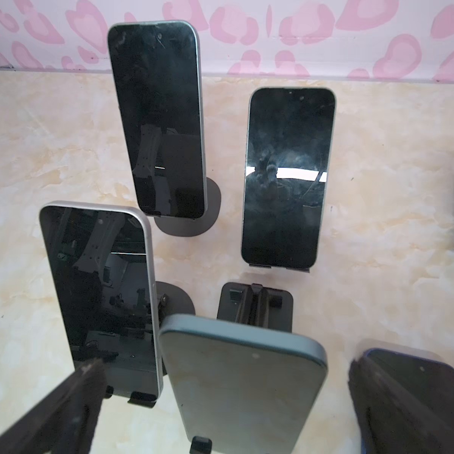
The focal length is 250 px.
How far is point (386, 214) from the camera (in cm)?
27.8
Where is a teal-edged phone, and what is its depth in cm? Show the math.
Location: (248, 374)
Edge pixels: (166, 376), (313, 403)
Span in the image = √((313 - 166)² + (403 - 376)²) = 149 px
Physical span ≈ 7.0 cm
Depth = focal length · physical span / span in the image = 250 · 7.0 / 149 = 11.7 cm
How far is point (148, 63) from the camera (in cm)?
19.3
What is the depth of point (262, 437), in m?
0.151
